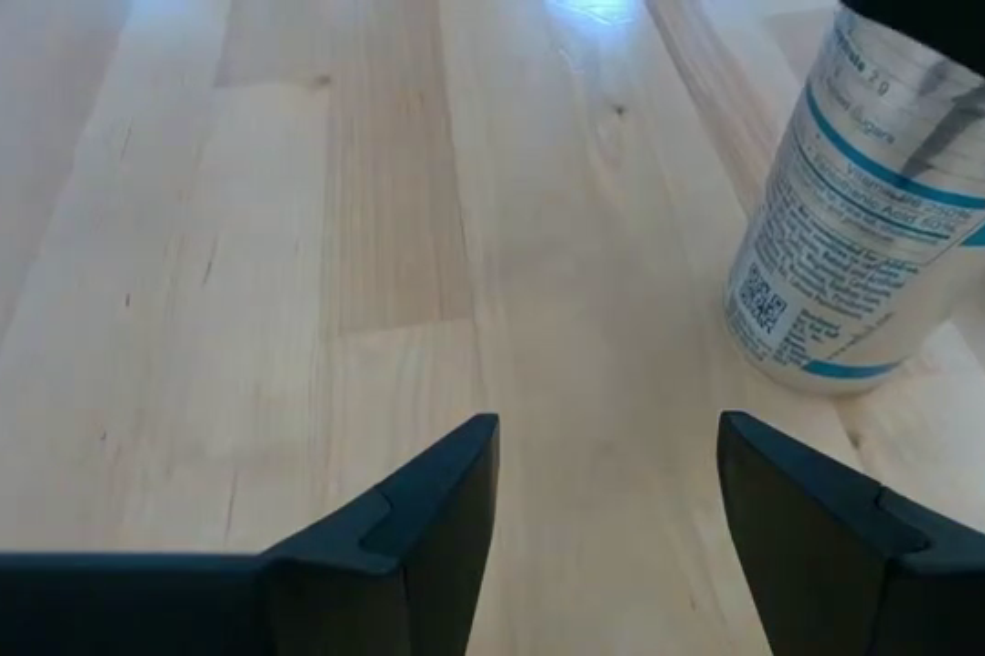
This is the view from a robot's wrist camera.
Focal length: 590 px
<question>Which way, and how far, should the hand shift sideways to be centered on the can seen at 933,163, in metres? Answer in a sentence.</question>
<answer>To line the gripper up with the can seen at 933,163, it needs to move 0.057m right.</answer>
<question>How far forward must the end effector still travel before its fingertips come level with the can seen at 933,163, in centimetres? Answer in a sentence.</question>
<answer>For the fingertips to be even with the can seen at 933,163, the arm must advance 0.9cm.</answer>
